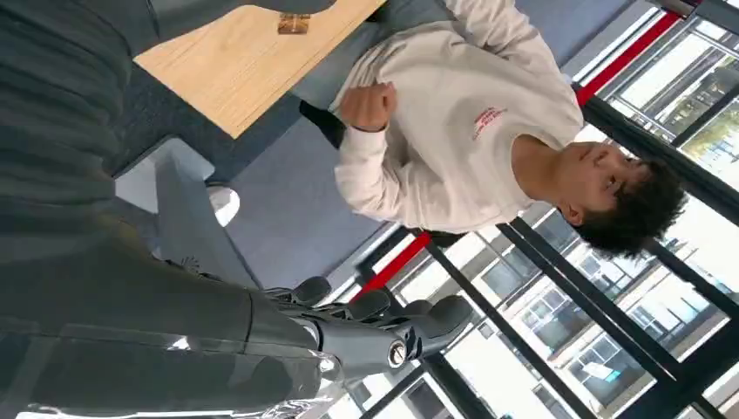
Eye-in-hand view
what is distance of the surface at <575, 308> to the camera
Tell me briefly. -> In this image, the depth of the surface at <575, 308> is roughly 2.89 metres.
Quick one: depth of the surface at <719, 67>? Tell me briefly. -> Seen from the camera, the surface at <719, 67> lies at a depth of 3.14 metres.
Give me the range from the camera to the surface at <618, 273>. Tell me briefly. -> The camera sees the surface at <618, 273> at a depth of 2.89 metres.
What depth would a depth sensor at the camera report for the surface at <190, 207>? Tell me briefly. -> The z-distance from the camera to the surface at <190, 207> is 1.32 metres.
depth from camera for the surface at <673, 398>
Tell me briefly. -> Relative to the camera, the surface at <673, 398> sits at a depth of 2.52 metres.
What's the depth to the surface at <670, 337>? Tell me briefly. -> The estimated depth of the surface at <670, 337> from the camera is 2.66 metres.
